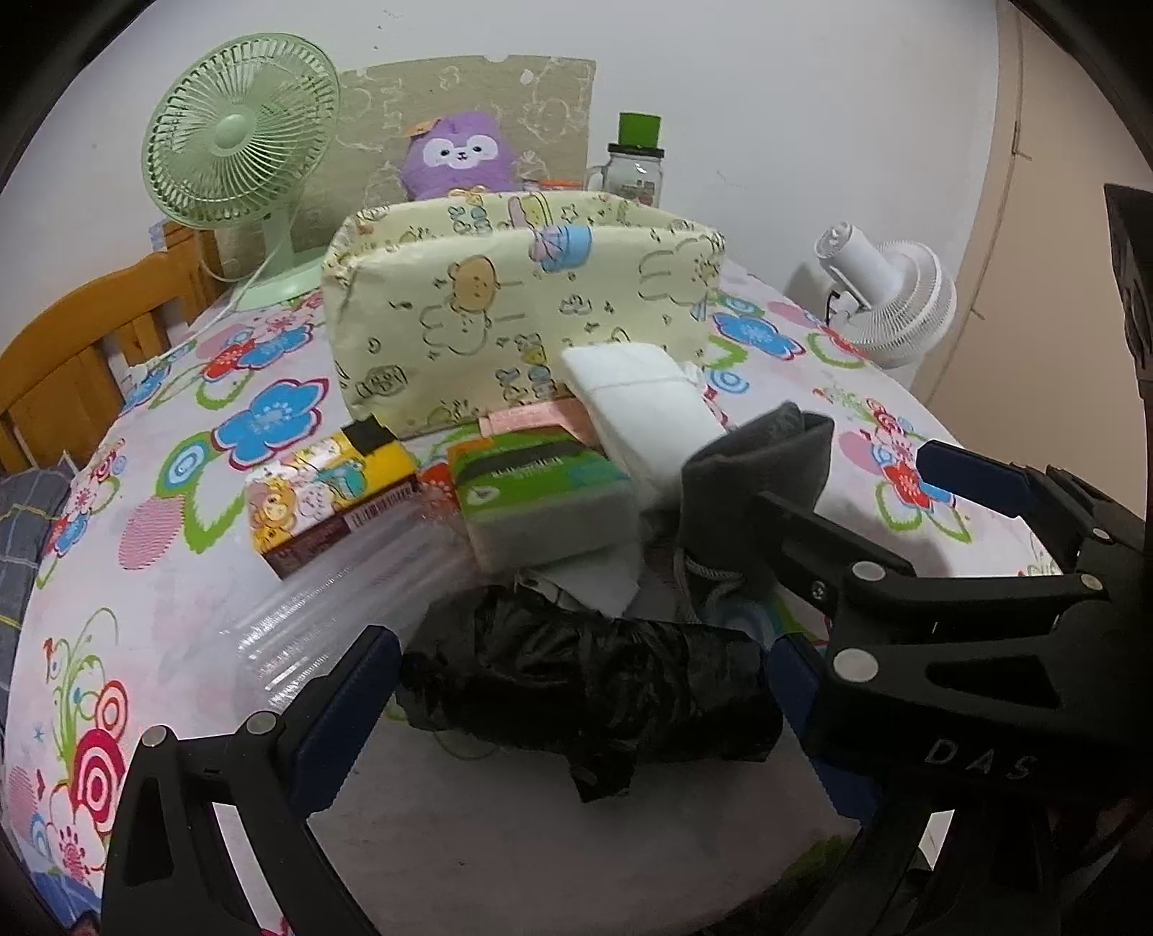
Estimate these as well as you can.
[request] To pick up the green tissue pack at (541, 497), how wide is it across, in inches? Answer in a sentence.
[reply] That'd be about 2.0 inches.
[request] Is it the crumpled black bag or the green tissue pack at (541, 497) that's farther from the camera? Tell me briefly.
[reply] The green tissue pack.
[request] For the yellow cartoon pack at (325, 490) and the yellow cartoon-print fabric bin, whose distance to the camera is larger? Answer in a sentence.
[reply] The farther one is the yellow cartoon-print fabric bin.
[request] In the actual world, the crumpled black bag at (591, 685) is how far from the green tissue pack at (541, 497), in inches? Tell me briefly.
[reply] Looks like 2.1 inches.
